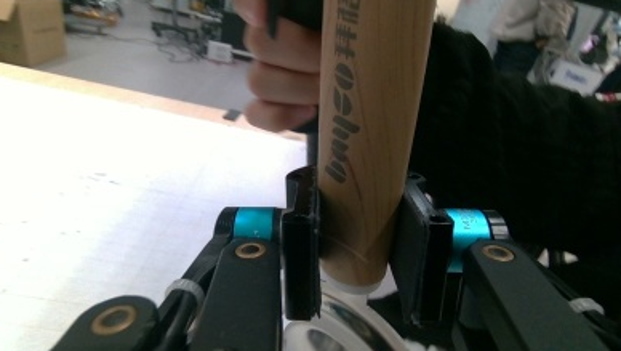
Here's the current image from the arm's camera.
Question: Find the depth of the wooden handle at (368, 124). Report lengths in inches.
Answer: About 3.1 inches.

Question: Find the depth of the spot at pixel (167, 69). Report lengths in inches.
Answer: About 103.2 inches.

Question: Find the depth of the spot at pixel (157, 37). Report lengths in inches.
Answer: About 131.8 inches.

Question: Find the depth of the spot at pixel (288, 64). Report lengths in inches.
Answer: About 6.2 inches.

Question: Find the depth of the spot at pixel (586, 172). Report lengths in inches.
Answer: About 10.4 inches.

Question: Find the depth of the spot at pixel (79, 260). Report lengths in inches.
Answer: About 10.1 inches.

